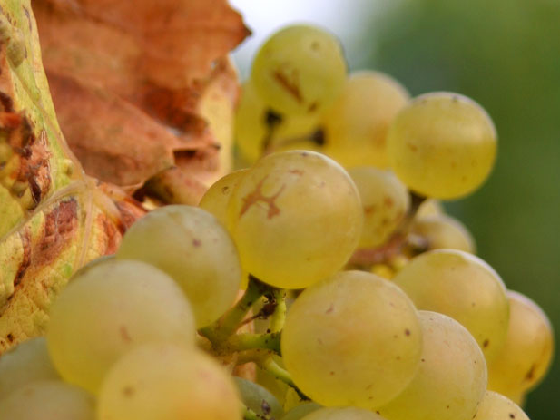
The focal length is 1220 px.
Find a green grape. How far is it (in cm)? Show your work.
Pixel: (113, 317)
Edges: (48, 350), (179, 287)
Size in the image = sqrt((179 - 48)**2 + (350 - 287)**2) = 145 px
Physical size ~ 1.4 cm
Distance = focal length * physical size / size in the image = 1220 * 1.4 / 145 = 11.8 cm
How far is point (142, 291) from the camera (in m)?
0.118
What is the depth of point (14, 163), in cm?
13.4
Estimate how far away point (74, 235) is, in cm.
15.3
